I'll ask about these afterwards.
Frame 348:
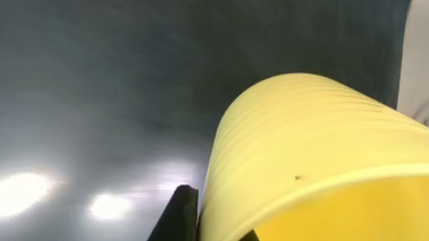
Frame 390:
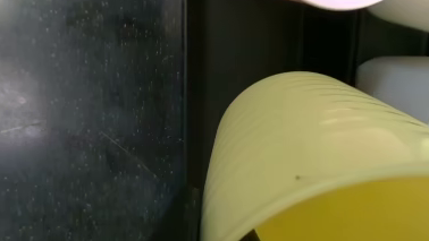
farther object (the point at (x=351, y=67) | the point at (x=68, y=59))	point at (x=351, y=67)
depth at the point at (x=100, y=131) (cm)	20.6
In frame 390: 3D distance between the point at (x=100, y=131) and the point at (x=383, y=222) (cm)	14.6
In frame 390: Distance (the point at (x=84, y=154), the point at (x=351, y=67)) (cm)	16.6
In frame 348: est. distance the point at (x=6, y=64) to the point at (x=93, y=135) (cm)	4.9
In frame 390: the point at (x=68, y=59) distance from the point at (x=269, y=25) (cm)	11.7
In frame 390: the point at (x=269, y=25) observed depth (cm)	22.0
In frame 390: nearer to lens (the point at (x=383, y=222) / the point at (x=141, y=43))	point at (x=383, y=222)
